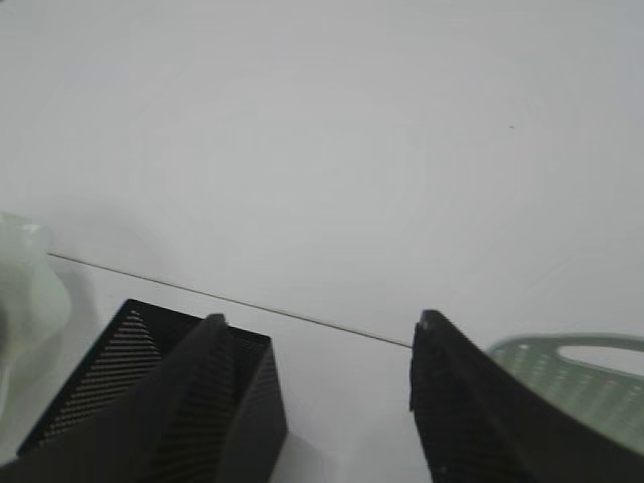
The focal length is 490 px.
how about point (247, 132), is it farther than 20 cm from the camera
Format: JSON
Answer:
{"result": true}
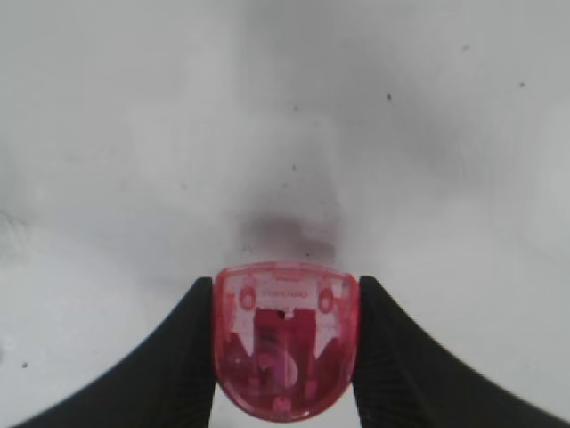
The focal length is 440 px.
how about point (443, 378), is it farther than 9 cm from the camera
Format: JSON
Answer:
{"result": false}
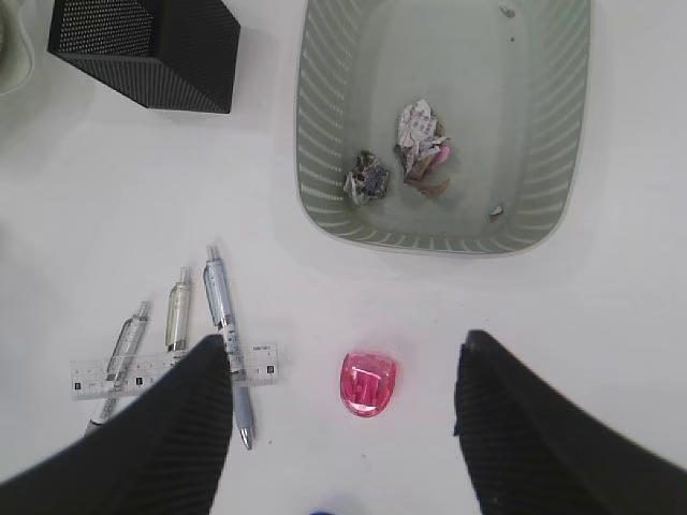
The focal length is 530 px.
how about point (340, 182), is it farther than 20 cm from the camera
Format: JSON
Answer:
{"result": true}
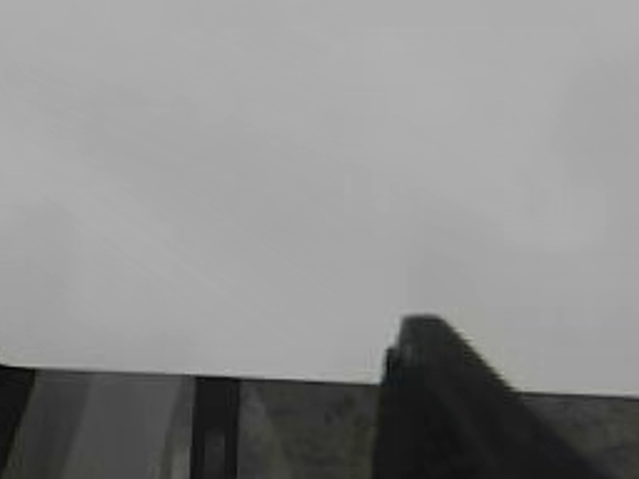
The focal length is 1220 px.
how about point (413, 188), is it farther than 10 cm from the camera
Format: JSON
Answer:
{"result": true}
